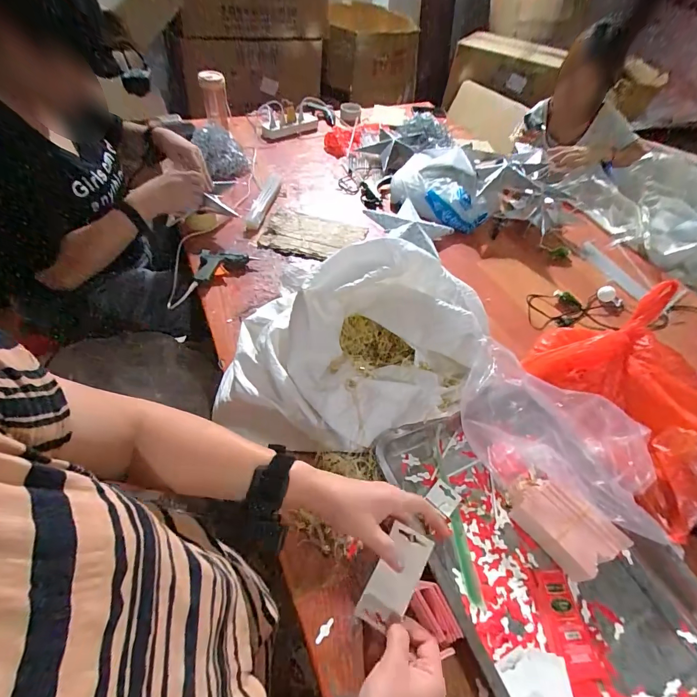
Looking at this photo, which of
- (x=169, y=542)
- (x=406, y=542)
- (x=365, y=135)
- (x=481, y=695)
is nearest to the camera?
(x=169, y=542)

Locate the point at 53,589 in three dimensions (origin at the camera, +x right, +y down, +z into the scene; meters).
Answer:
(-0.139, 0.114, 0.174)

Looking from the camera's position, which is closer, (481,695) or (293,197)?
(481,695)

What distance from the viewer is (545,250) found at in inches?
39.72

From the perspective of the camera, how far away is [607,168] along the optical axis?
1.19m

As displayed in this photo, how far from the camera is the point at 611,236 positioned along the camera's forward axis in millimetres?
1049

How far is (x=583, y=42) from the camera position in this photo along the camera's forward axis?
114.7cm

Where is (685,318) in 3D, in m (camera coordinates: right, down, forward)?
(0.813, -0.071, 0.882)

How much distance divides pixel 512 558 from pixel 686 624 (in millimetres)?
240

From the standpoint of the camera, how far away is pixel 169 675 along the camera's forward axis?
21.3 cm

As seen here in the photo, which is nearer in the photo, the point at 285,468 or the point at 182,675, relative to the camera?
the point at 182,675

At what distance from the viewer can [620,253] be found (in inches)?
40.41

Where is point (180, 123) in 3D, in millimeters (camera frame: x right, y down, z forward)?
(-596, -797, 1319)

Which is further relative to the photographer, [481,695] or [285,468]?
[481,695]

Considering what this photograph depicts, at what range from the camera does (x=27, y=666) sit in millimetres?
157

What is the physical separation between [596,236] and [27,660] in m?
1.32

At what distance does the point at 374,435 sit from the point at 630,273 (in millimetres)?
922

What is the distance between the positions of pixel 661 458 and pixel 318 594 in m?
0.56

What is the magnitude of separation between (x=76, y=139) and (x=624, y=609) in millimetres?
1444

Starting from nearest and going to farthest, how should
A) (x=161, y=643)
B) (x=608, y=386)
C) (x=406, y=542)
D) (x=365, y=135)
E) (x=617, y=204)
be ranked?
1. (x=161, y=643)
2. (x=406, y=542)
3. (x=608, y=386)
4. (x=617, y=204)
5. (x=365, y=135)

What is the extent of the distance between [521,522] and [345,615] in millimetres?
296

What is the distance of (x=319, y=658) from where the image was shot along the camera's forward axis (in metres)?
0.45

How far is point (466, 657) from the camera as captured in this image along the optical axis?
458 mm
